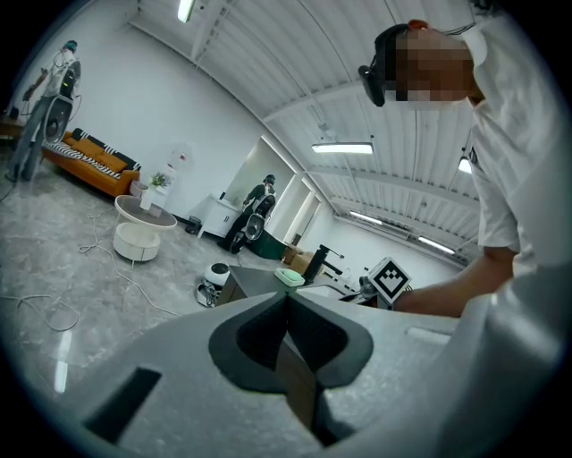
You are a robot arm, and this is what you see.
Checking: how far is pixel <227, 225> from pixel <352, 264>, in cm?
492.9

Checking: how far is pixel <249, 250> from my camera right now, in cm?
333.8

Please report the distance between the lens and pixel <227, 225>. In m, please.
2.557

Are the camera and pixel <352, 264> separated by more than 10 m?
no

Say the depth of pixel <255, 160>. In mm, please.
3038

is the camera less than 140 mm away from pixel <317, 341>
yes

